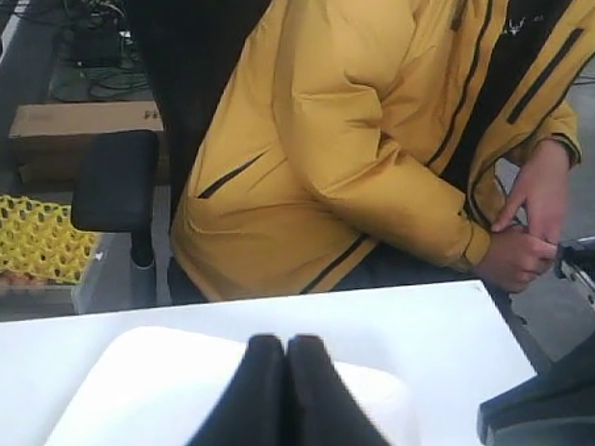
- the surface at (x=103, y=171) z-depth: 35.9 in
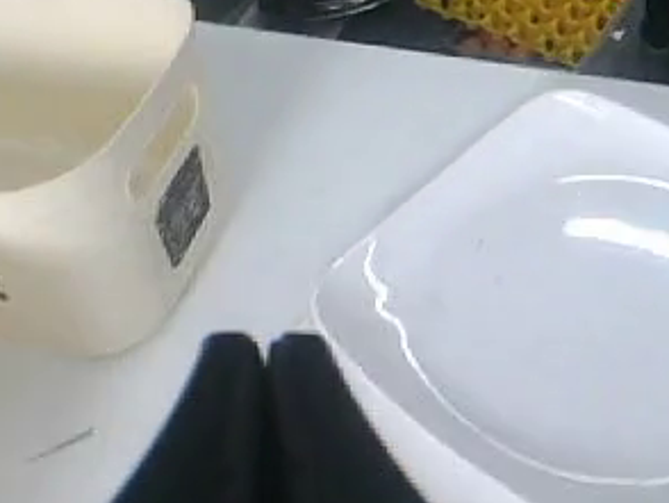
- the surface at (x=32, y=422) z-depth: 23.7 in
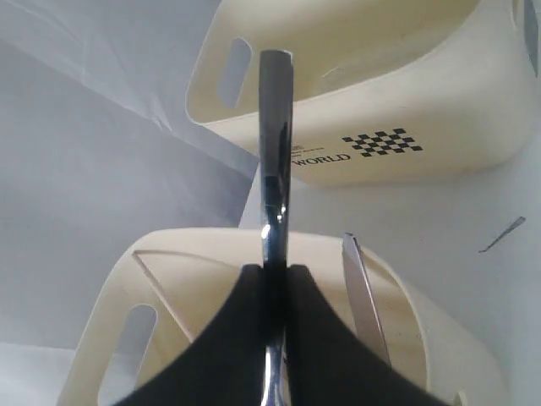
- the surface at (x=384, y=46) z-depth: 16.7 in
